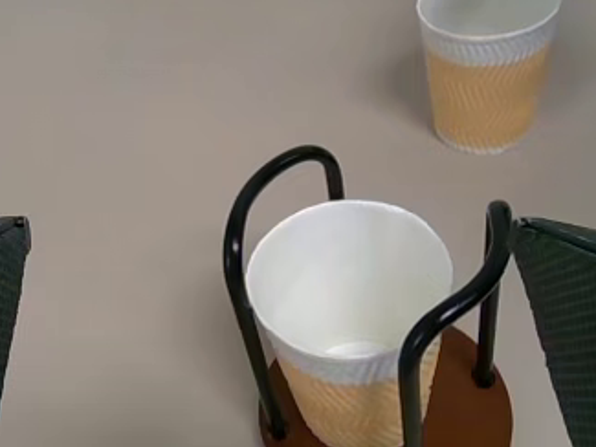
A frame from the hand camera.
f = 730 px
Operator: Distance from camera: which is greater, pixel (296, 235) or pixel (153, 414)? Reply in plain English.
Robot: Farther: pixel (153, 414)
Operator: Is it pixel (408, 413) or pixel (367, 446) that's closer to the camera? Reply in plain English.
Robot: Going with pixel (408, 413).
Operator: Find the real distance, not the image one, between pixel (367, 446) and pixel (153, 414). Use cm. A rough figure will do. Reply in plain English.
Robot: Looks like 10 centimetres.
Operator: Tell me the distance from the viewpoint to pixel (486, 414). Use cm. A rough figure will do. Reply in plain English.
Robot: Somewhere near 31 centimetres.
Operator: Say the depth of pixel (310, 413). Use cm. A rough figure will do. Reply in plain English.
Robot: Depth: 29 centimetres.
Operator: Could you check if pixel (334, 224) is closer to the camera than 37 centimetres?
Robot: Yes.
